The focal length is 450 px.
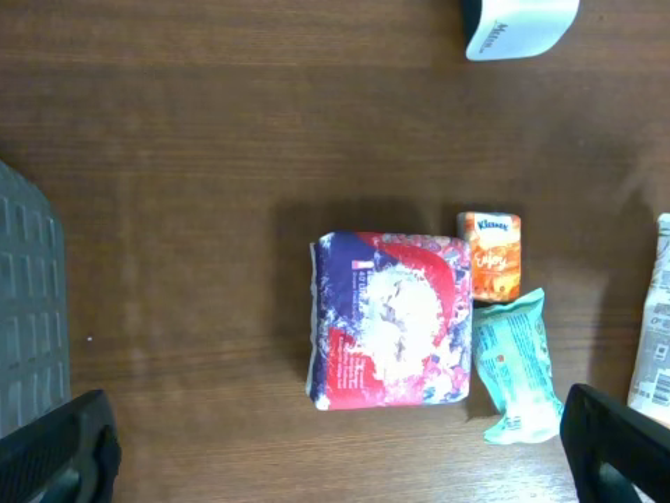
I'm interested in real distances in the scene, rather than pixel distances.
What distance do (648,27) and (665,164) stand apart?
14.4 cm

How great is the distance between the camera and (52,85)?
382 millimetres

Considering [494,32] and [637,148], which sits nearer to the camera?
[494,32]

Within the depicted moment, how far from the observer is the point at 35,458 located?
75 mm

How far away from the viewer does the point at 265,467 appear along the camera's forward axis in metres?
0.379

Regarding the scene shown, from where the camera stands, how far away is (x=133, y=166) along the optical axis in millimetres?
385

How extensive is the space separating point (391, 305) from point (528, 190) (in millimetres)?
193

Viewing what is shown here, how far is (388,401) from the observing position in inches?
13.54

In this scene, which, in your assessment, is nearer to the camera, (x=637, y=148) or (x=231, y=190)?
(x=231, y=190)

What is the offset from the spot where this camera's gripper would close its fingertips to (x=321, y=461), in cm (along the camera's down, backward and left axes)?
(14.5, -29.0, 1.2)

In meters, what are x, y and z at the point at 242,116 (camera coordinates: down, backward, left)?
(-0.118, -0.399, 0.081)

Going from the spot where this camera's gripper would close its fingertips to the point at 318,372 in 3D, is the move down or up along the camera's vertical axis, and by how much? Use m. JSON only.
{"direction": "down", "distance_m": 0.057}

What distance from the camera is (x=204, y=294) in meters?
0.384

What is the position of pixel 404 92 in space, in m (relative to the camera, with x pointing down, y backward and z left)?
(-0.147, -0.419, -0.064)

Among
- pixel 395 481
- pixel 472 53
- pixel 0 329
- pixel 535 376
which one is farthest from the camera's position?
pixel 472 53

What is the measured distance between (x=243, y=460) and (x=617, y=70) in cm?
51.3

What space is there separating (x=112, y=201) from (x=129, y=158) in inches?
1.55

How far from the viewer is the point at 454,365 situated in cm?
34.8

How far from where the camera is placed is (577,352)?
42.1cm

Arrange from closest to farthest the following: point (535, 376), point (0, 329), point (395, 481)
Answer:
point (0, 329), point (535, 376), point (395, 481)

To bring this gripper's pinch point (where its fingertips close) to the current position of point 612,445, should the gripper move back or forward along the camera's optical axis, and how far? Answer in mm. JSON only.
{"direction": "back", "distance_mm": 20}

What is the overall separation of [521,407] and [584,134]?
269 mm

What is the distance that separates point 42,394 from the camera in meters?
0.307

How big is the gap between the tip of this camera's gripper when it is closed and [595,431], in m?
0.049

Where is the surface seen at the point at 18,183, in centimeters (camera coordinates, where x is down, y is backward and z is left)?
(-4.8, -32.1, 22.3)

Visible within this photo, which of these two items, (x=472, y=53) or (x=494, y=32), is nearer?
(x=494, y=32)

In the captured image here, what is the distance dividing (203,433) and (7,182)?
0.774ft
